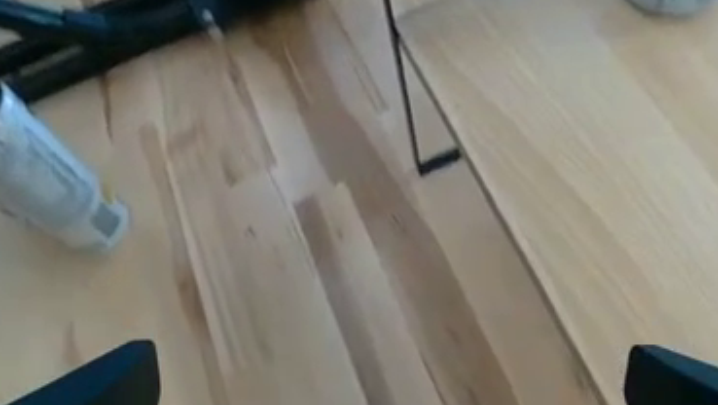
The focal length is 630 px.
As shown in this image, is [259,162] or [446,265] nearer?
[446,265]

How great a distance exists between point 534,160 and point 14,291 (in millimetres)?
421

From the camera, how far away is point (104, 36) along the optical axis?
22.70 inches

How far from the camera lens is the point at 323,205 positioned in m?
0.486

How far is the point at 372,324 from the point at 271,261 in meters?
0.093

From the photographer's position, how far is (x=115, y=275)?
1.601ft

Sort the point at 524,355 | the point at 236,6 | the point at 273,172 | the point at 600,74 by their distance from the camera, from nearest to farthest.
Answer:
the point at 600,74 < the point at 524,355 < the point at 273,172 < the point at 236,6

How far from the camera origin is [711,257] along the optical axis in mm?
260

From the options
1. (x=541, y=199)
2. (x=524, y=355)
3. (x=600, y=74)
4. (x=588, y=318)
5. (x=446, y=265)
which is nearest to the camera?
(x=588, y=318)

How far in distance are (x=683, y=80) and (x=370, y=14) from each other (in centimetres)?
32.5

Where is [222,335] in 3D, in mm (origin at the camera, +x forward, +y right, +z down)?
(445, -98, 96)

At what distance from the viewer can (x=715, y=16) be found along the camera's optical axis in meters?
0.321

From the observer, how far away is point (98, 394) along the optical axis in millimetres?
81

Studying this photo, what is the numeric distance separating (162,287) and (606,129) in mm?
332

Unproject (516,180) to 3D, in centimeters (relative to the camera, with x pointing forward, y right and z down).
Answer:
(29.6, 7.3, -1.0)

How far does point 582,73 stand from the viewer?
31.9 centimetres

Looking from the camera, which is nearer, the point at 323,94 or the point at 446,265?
the point at 446,265

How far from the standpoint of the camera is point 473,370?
40.0cm

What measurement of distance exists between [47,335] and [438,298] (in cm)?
29.8

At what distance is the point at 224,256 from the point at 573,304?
11.43 inches

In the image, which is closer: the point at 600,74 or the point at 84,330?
the point at 600,74

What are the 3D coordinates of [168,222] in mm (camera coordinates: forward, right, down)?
(504, -153, 17)

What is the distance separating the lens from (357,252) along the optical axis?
1.508 ft
